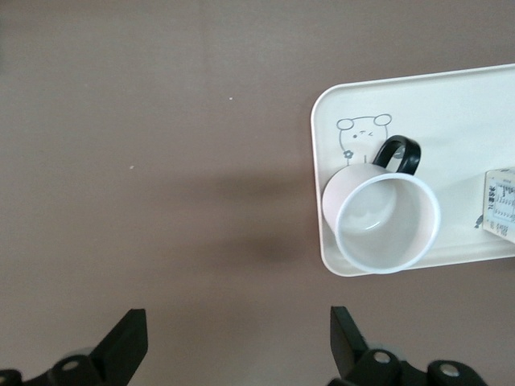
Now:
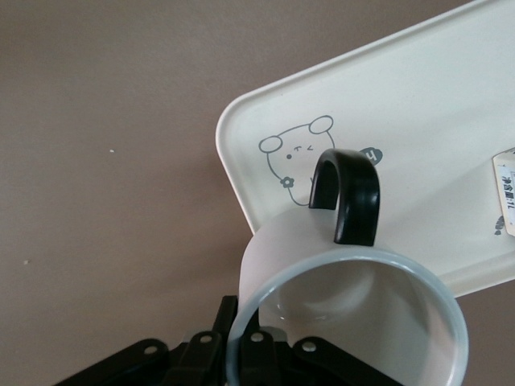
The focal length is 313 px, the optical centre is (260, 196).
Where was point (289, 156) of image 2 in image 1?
[355, 136]
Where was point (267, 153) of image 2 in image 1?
[341, 130]
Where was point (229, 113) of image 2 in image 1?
[326, 94]
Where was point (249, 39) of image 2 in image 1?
[352, 48]
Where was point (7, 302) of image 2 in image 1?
[104, 196]
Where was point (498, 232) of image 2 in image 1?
[477, 226]
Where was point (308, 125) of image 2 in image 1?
[374, 118]
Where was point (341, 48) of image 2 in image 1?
[410, 72]
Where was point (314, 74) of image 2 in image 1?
[388, 84]
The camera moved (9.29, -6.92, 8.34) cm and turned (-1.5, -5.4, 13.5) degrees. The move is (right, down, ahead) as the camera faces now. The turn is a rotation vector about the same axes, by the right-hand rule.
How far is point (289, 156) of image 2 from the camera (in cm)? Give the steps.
Same point in image 1: (355, 136)
Lens distortion: small
Corrected for the turn = (355, 136) rotated by (1.5, 5.4, -13.5) degrees = (370, 101)
Shift in x = 370 - 289 = 81 px
Pixels from centre = 370 - 260 = 110 px
Depth = (focal length * move right - pixels from centre * move ahead) / shift = (313 * 9.29 - 110 * 8.34) / 81 = (2907.77 - 917.4) / 81 = 1990.37 / 81 = 24.6 cm
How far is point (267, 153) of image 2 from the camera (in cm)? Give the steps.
Same point in image 1: (341, 130)
Lens distortion: small
Corrected for the turn = (341, 130) rotated by (1.5, 5.4, -13.5) degrees = (354, 98)
Shift in x = 354 - 267 = 87 px
Pixels from centre = 354 - 260 = 94 px
Depth = (focal length * move right - pixels from centre * move ahead) / shift = (313 * 9.29 - 94 * 8.34) / 87 = (2907.77 - 783.96) / 87 = 2123.81 / 87 = 24.4 cm
